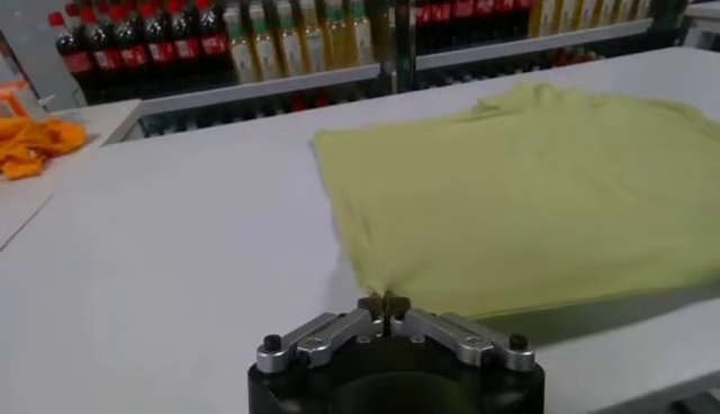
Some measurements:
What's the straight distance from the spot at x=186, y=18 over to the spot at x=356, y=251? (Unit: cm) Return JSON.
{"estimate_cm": 96.9}
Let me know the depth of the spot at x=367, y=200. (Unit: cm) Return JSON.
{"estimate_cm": 39.4}
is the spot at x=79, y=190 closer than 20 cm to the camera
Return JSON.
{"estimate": false}
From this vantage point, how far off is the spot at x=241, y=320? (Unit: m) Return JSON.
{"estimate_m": 0.290}
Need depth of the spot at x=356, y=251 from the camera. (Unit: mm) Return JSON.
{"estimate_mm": 329}
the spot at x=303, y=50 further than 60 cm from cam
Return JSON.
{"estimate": true}
